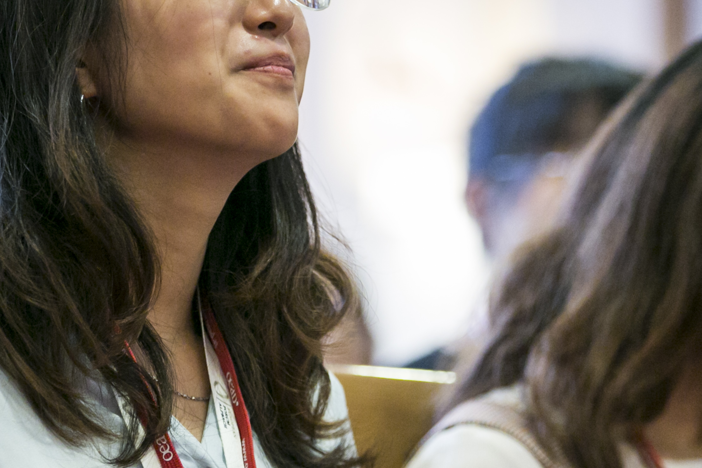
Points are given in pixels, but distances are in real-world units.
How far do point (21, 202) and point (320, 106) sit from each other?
28.4 feet

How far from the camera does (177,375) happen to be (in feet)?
10.5

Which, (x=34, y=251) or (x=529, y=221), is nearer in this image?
(x=34, y=251)

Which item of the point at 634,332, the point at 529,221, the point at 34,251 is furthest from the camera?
the point at 529,221

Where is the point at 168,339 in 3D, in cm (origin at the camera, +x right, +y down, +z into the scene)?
(-17, 10, 325)

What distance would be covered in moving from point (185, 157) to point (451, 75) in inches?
318

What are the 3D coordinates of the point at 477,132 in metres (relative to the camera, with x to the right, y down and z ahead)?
(0.22, -0.17, 6.11)

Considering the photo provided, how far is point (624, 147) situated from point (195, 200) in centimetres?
119

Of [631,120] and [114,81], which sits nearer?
[114,81]

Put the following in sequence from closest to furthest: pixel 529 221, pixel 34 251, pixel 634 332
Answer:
pixel 34 251
pixel 634 332
pixel 529 221

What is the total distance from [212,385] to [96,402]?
0.30 meters

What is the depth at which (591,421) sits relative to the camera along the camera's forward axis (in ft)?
13.0

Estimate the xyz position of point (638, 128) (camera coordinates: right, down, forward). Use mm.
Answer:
(336, -123, 4184)

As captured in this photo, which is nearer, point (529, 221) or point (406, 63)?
point (529, 221)

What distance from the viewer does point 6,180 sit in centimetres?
294

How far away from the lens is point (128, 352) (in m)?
3.02

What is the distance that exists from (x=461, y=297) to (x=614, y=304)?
6.93 m

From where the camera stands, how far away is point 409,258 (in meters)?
11.0

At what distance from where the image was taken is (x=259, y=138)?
3002 mm

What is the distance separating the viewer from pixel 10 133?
2981 mm

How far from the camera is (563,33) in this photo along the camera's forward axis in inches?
425

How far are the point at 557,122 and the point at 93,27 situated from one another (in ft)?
9.68

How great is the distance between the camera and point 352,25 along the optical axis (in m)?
11.4
